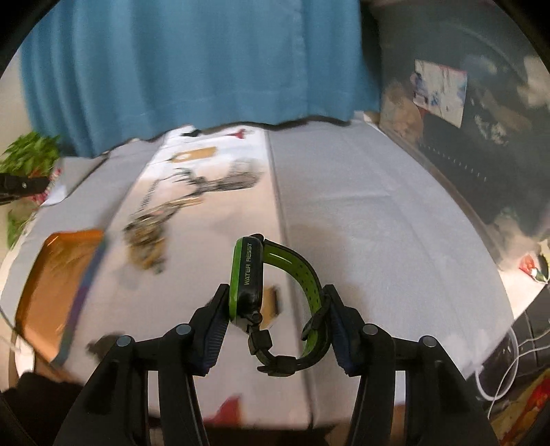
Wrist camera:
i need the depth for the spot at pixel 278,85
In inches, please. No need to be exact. The depth is 17 inches.
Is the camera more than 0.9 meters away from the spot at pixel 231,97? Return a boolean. false
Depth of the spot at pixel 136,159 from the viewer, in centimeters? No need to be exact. That's 50 centimeters.
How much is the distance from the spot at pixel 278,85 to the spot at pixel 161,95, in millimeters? Just about 361 millimeters.
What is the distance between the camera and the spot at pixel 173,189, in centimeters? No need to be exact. 36 centimeters or so.
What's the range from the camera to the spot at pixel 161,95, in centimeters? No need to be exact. 47 centimeters, roughly.
